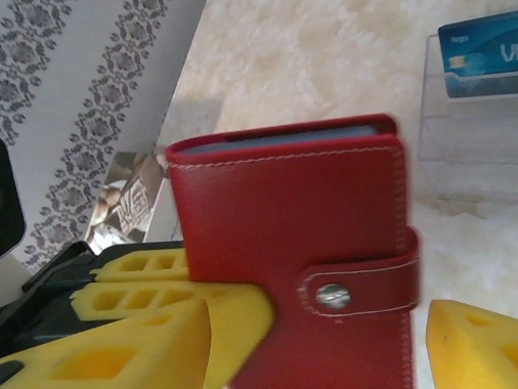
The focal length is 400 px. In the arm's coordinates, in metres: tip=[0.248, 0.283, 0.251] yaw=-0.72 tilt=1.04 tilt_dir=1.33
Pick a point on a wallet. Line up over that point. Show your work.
Wallet: at (296, 256)
Going straight down, the gripper lands at: (415, 327)
Error right in the image: about -0.024 m
Error up in the image: about 0.021 m
Image right, in the arm's axes = (cos(yaw), sin(yaw)) = (cos(-0.72), sin(-0.72)) = (0.752, -0.659)
Image up, in the arm's axes = (-sin(yaw), cos(yaw)) = (0.659, 0.752)
Move = error right * image right + error up * image up = -0.024 * (0.752, -0.659) + 0.021 * (0.659, 0.752) = (-0.004, 0.032) m
Target = tip + move = (0.248, 0.283) + (-0.004, 0.032) = (0.244, 0.315) m
Length of the move = sqrt((-0.004)^2 + 0.032^2) = 0.032 m
Lined up to begin with (within 0.02 m)? 0.032 >= 0.02, so no
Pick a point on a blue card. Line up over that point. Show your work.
Blue card: at (506, 46)
Going straight down, the gripper lands at: (415, 327)
Error right in the image: about 0.031 m
Error up in the image: about 0.188 m
Image right, in the arm's axes = (cos(yaw), sin(yaw)) = (cos(-0.72), sin(-0.72)) = (0.752, -0.659)
Image up, in the arm's axes = (-sin(yaw), cos(yaw)) = (0.659, 0.752)
Move = error right * image right + error up * image up = 0.031 * (0.752, -0.659) + 0.188 * (0.659, 0.752) = (0.147, 0.121) m
Target = tip + move = (0.248, 0.283) + (0.147, 0.121) = (0.395, 0.404) m
Length of the move = sqrt(0.147^2 + 0.121^2) = 0.190 m
Lined up to begin with (within 0.02 m)? 0.190 >= 0.02, so no
